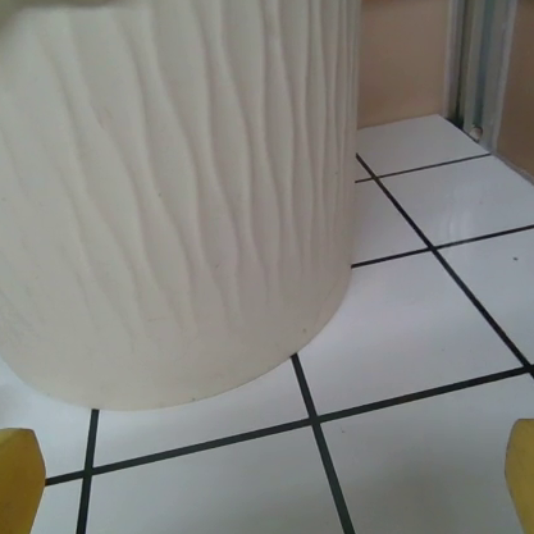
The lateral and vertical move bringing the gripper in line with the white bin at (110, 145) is 46 mm to the left and 38 mm up.
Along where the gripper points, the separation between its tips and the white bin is 79 mm.
